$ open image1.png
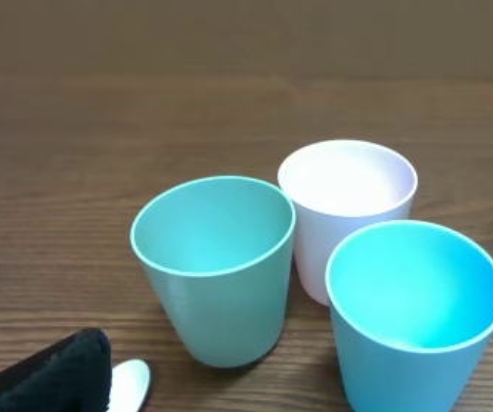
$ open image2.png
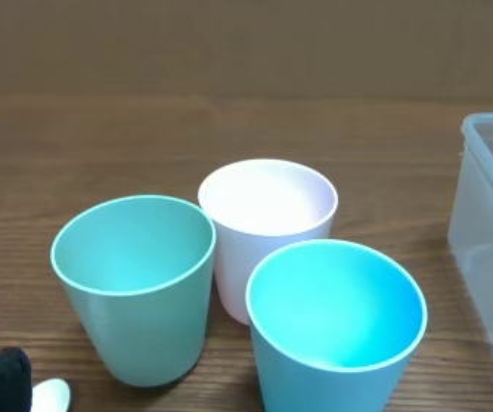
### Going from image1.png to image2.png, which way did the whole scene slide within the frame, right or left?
Left

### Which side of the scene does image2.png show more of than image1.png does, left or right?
Right

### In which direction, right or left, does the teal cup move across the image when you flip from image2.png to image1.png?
Right

